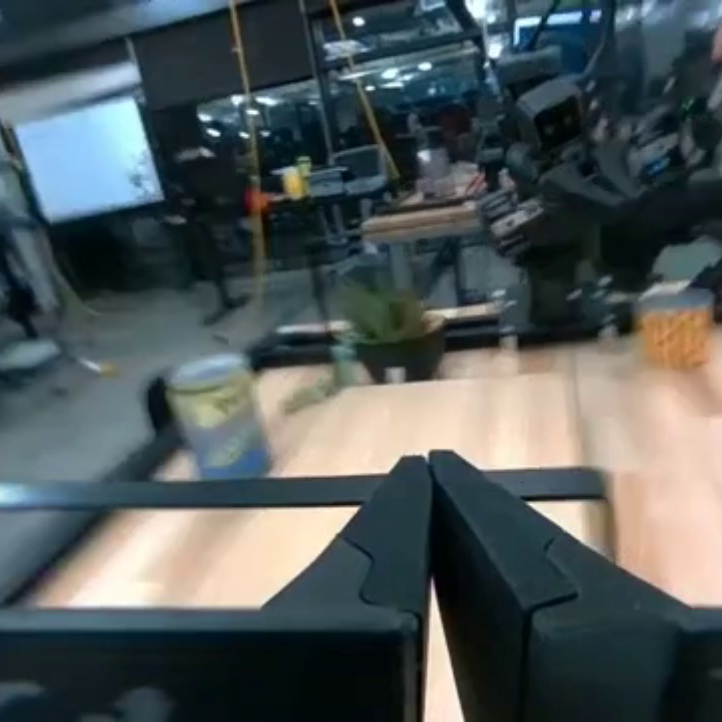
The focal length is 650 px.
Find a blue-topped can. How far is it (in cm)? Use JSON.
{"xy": [211, 382], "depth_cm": 53.4}
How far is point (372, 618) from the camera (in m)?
0.035
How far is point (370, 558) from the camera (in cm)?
6.8
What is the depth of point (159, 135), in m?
4.060
